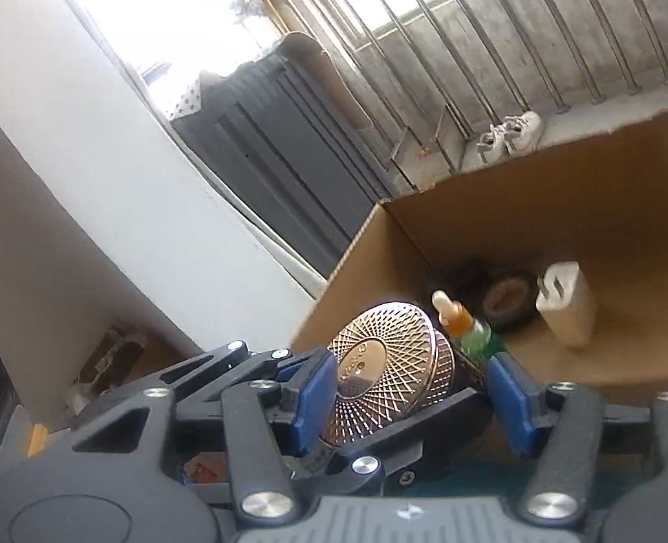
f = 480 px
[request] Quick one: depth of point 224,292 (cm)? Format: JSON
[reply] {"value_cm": 114}
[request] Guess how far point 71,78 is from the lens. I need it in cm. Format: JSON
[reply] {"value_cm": 92}
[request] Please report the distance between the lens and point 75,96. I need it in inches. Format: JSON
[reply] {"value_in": 36}
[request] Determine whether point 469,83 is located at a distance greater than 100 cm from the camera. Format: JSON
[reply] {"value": true}
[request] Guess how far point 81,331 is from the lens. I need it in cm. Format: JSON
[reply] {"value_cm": 148}
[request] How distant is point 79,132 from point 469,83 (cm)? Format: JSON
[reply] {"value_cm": 160}
